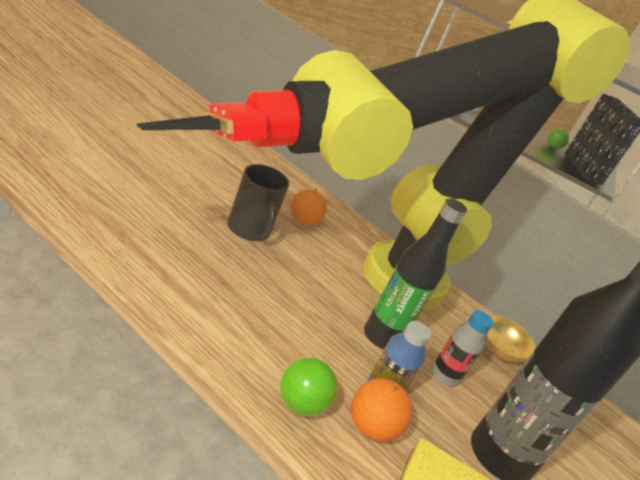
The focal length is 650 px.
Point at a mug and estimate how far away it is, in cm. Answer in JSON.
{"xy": [257, 202], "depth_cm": 96.2}
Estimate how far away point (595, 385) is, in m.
0.694
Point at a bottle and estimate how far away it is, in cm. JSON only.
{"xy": [462, 349], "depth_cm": 85.8}
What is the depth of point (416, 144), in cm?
140.8
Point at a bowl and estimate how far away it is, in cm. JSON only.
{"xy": [509, 340], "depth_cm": 102.1}
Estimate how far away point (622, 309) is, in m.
0.665
